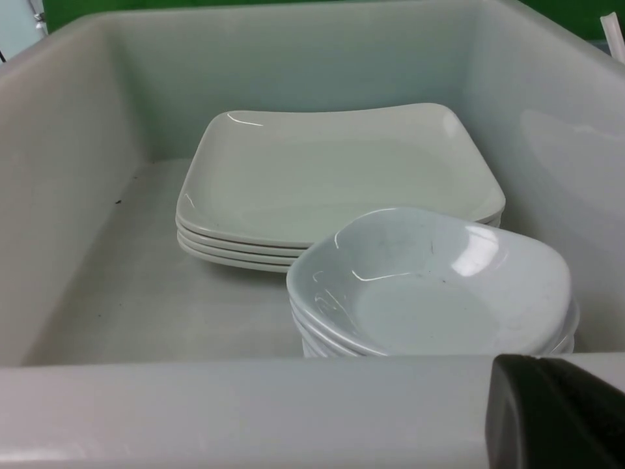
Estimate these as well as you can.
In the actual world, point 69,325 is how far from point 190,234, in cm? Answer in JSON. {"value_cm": 9.4}
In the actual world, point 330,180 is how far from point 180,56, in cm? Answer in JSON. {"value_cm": 20.6}
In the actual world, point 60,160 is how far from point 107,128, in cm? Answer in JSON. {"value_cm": 10.0}
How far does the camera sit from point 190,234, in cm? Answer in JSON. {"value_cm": 39.7}
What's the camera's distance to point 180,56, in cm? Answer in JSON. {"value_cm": 56.6}
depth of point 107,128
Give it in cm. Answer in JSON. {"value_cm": 51.2}
